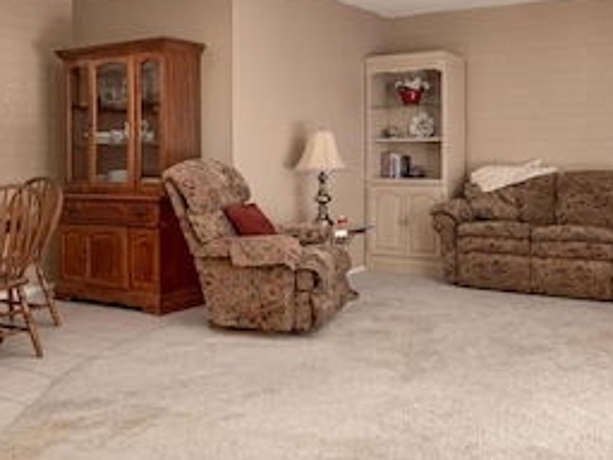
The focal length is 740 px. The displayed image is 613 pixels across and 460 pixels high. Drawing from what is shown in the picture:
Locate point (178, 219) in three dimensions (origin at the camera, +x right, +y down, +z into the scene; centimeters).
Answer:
(-82, -8, 486)

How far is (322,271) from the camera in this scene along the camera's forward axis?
4417 mm

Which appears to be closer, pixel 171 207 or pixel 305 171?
pixel 171 207

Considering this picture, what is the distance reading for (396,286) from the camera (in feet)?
20.0

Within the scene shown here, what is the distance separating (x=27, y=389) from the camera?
359cm

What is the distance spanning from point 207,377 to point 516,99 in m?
4.14

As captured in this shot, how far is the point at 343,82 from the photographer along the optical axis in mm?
6571

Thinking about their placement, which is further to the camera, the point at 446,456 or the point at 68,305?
the point at 68,305

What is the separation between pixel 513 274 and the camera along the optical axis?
5704 millimetres

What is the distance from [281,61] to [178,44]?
3.00 ft

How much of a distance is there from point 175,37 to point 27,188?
6.70 ft

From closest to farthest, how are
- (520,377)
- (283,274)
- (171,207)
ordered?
(520,377) < (283,274) < (171,207)

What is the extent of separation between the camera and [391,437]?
9.41 feet

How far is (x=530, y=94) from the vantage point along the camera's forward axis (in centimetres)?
646

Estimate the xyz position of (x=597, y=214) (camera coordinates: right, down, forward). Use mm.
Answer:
(2303, -134, 5809)

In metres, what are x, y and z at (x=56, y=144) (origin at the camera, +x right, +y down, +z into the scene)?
(-2.04, -0.71, 6.13)

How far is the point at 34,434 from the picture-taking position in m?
2.98

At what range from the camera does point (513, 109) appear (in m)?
6.56

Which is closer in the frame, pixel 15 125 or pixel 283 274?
pixel 283 274

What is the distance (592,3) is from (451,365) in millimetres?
3829

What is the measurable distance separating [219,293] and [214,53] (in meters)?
1.84

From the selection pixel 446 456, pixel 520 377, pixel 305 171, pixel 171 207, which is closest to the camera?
pixel 446 456

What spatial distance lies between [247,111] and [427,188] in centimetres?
199
